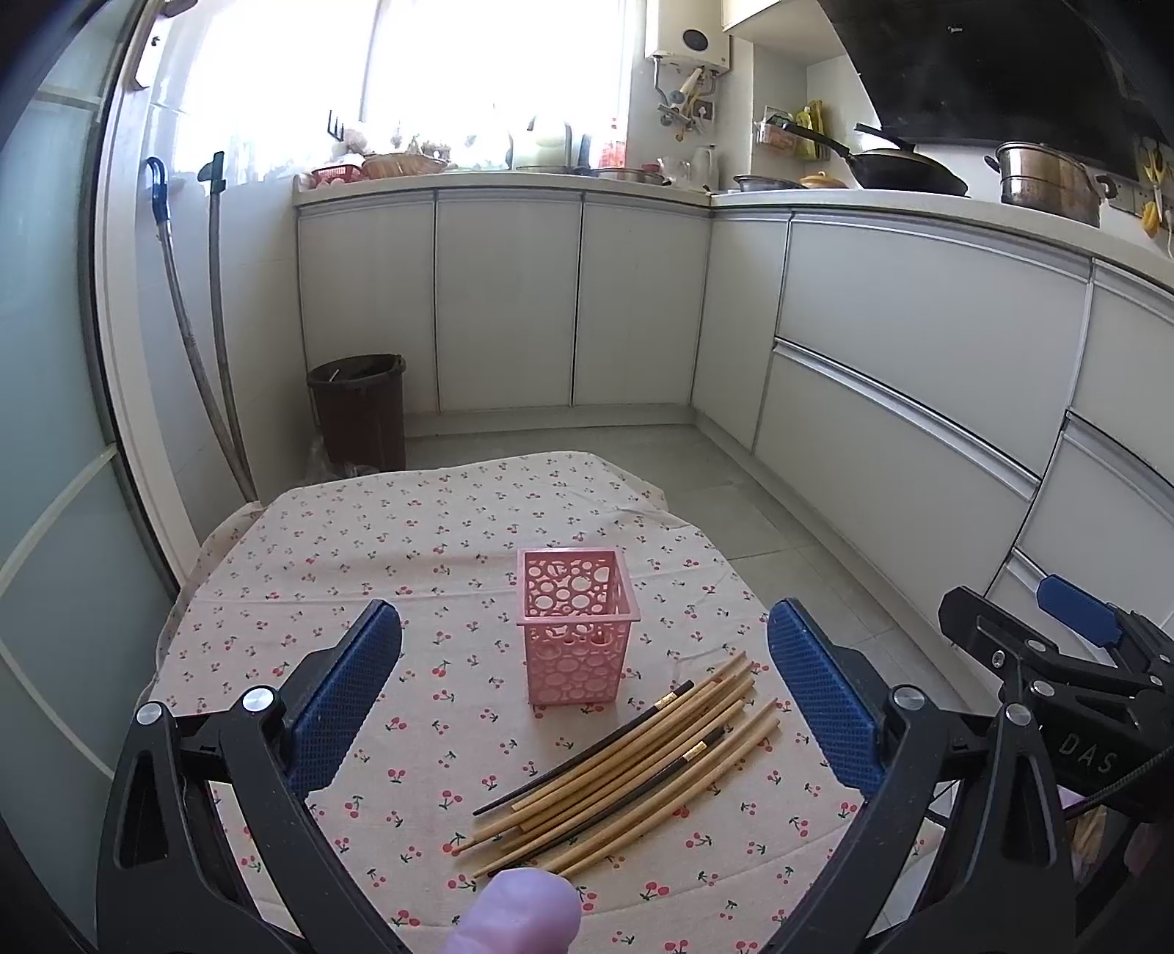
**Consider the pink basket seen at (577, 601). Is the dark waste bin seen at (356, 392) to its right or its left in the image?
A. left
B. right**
A.

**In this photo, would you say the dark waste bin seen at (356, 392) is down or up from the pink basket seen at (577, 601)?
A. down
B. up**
B.

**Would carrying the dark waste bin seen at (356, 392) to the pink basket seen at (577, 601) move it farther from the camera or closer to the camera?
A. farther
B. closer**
B.

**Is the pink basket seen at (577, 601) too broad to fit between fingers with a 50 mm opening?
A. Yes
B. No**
A.

